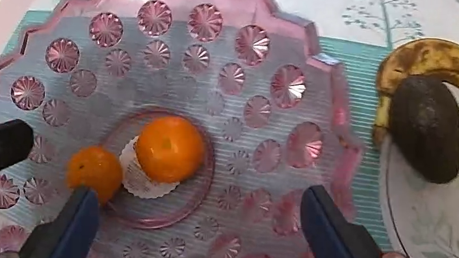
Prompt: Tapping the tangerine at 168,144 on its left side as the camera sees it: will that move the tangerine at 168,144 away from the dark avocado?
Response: no

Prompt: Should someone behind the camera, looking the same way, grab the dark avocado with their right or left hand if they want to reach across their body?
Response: left

